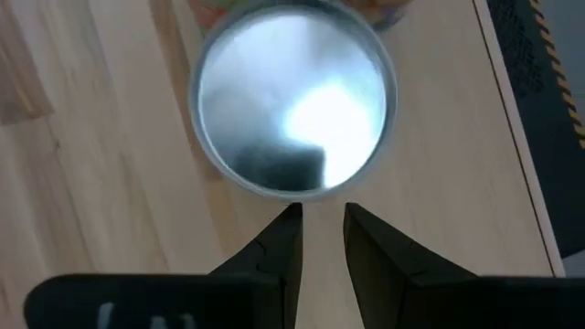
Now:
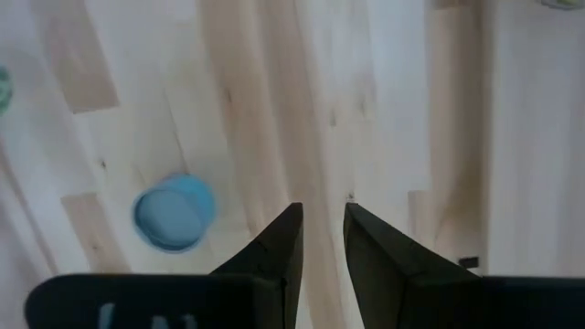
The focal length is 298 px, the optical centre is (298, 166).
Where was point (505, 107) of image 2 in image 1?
hidden
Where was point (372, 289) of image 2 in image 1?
on the gripper
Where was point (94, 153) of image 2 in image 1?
out of view
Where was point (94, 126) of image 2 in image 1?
out of view
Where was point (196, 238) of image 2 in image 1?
out of view
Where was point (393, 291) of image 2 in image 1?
on the gripper
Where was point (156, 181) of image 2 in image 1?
out of view
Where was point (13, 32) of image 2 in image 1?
out of view
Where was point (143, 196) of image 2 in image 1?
out of view
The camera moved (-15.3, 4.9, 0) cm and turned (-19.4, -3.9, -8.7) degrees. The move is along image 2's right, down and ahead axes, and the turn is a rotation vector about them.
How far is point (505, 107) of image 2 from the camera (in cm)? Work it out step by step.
In image 1: hidden, so can't triangulate
Estimated depth ≈ 20.3 cm
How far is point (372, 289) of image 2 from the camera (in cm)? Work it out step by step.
In image 1: it moves with the camera, so can't triangulate
Estimated depth ≈ 7.6 cm
